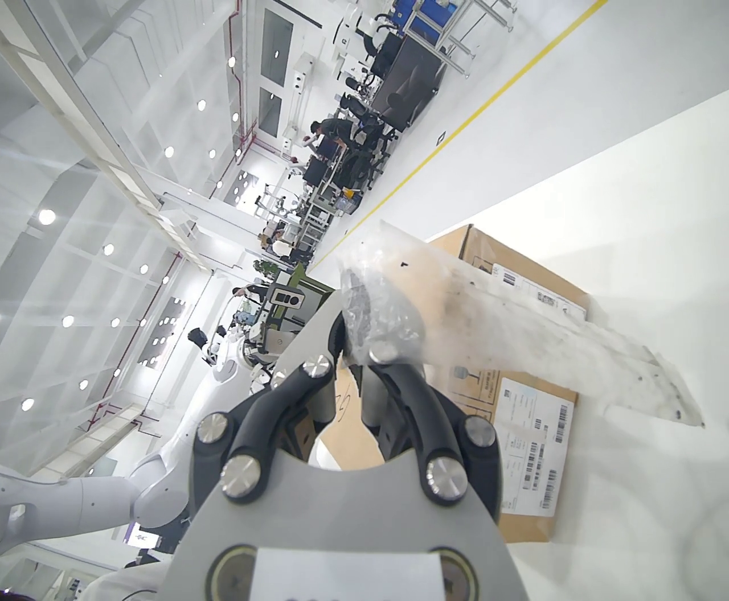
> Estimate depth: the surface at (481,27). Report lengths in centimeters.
282.4 centimeters.
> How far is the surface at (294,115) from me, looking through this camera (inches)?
215.3 inches.
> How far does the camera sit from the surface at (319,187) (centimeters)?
428.6 centimeters.
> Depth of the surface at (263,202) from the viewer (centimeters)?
567.5 centimeters.
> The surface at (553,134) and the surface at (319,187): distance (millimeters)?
3517 millimeters.
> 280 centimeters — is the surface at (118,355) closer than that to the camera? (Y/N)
N.
